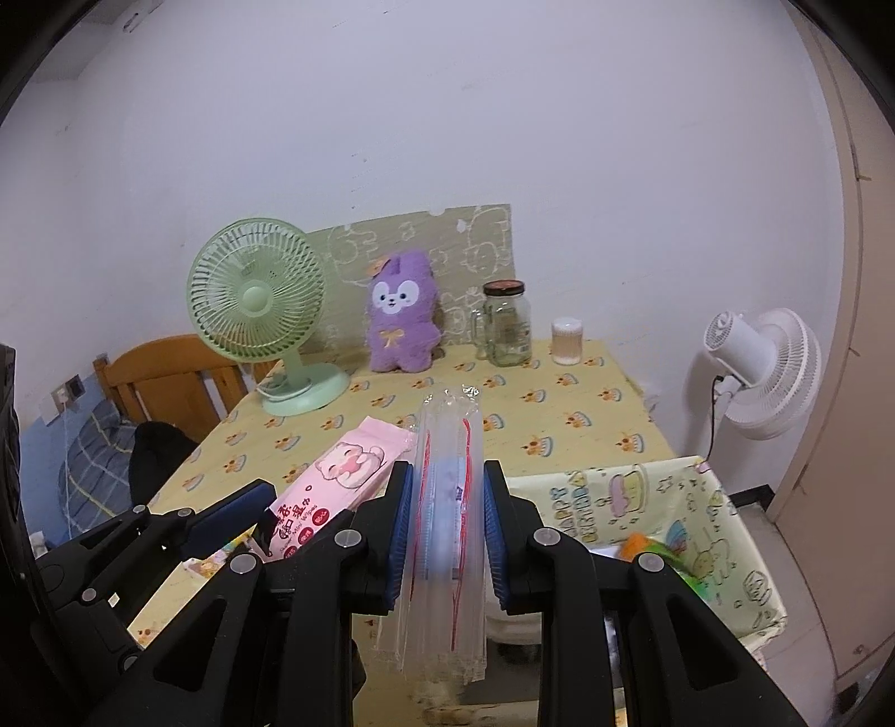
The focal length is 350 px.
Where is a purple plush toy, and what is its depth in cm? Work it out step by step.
Location: (402, 336)
Edges: (368, 311), (433, 311)
Size in the image = 433 − 368 = 65 px
Actual size ≈ 12.2 cm
Depth = focal length × actual size / size in the image = 350 × 12.2 / 65 = 65.7 cm
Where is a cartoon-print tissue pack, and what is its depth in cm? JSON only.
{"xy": [346, 475], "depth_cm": 14.7}
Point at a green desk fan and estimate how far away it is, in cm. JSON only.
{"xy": [256, 286], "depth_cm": 40.5}
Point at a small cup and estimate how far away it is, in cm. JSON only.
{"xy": [566, 347], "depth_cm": 57.3}
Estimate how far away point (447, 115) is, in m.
0.502
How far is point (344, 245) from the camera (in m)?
0.643
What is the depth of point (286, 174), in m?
0.569
